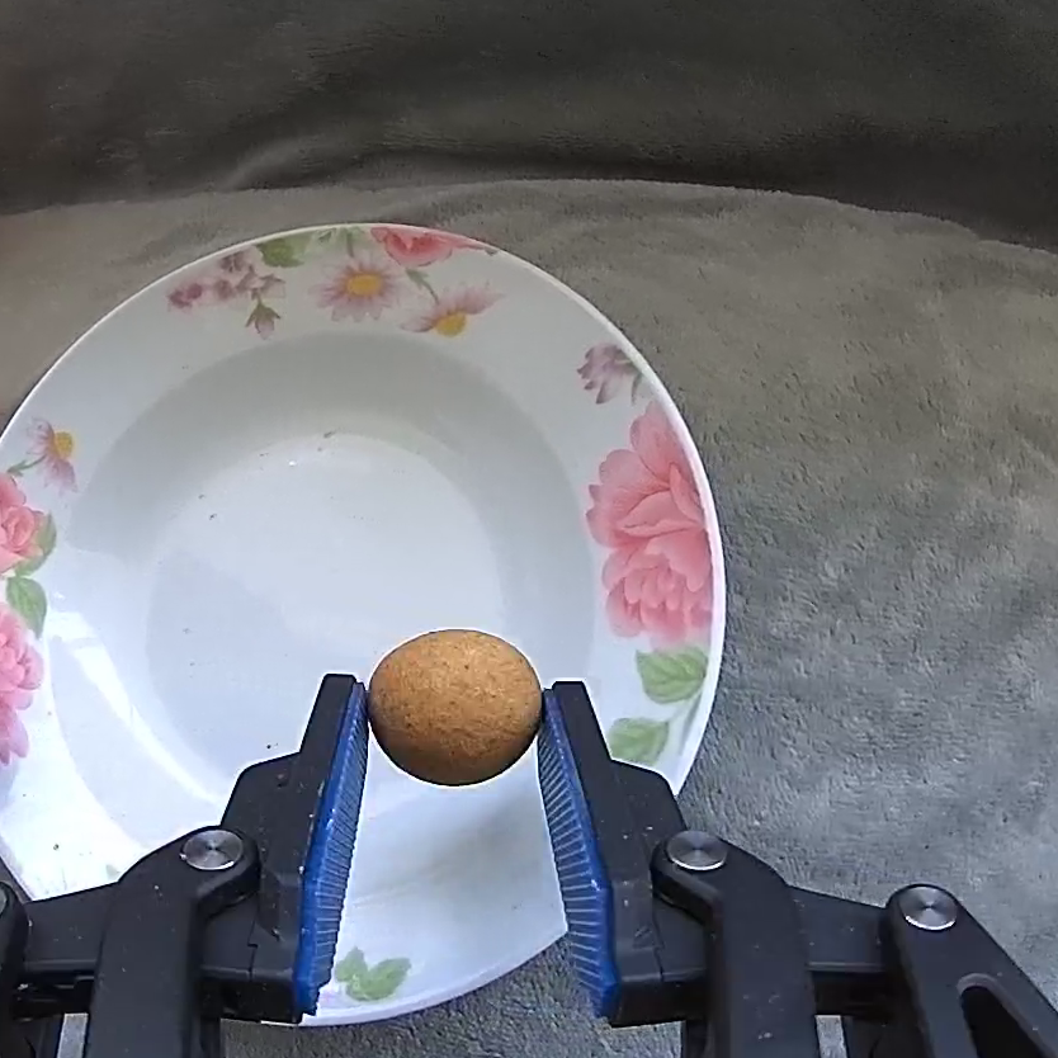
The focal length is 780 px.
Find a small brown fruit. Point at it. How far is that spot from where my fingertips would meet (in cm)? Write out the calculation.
Where the fingertips would meet: at (450, 718), depth ≈ 12.9 cm
Small brown fruit: at (456, 702), depth ≈ 11.2 cm
Forward = object depth − fingertip depth = 11.2 − 12.9 = -1.7 cm
Right of the fingertips ≈ 0.1 cm
Down from the fingertips ≈ -0.7 cm
Distance = √(forward² + right² + down²) = √((-1.7)² + 0.1² + (-0.7)²) = 1.8 cm
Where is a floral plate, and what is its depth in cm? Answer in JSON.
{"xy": [329, 444], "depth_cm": 19.6}
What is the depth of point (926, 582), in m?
0.16
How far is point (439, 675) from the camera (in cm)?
11.5
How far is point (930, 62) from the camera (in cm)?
16.1
